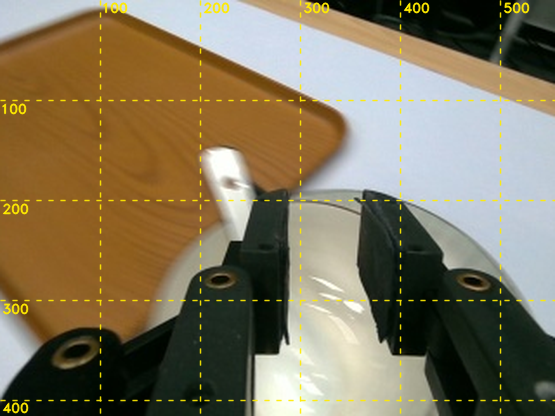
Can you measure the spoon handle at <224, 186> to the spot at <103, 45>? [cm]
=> About 33.8 centimeters
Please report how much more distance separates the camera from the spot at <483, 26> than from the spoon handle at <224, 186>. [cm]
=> About 96.0 centimeters
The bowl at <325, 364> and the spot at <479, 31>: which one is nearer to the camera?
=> The bowl at <325, 364>
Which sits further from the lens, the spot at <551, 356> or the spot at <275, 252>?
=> The spot at <275, 252>
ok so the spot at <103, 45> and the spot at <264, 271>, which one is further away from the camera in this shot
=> The spot at <103, 45>
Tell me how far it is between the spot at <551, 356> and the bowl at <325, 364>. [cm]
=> About 13.4 centimeters
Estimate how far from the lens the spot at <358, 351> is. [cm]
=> About 17.6 centimeters
